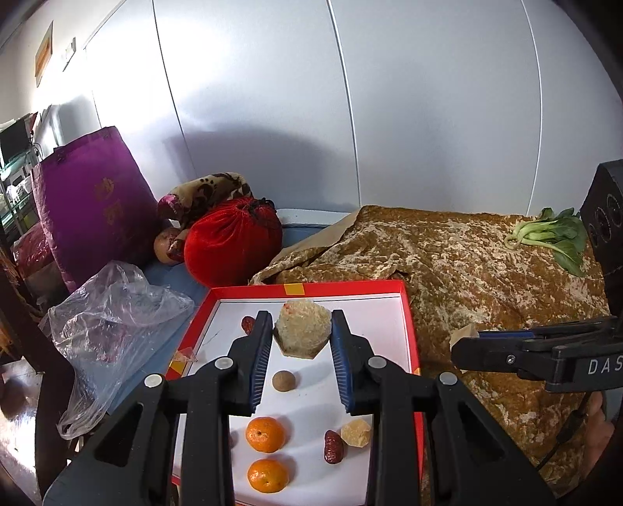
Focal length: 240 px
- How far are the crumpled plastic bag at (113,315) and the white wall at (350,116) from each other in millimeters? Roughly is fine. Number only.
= 503
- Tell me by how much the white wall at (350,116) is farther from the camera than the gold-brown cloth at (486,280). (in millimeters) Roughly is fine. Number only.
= 94
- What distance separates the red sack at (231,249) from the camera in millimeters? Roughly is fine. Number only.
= 339
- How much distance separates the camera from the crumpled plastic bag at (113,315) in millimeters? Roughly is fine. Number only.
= 267
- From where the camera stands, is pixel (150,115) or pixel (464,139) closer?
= pixel (464,139)
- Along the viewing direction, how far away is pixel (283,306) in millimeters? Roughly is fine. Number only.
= 116
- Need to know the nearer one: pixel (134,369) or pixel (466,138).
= pixel (134,369)
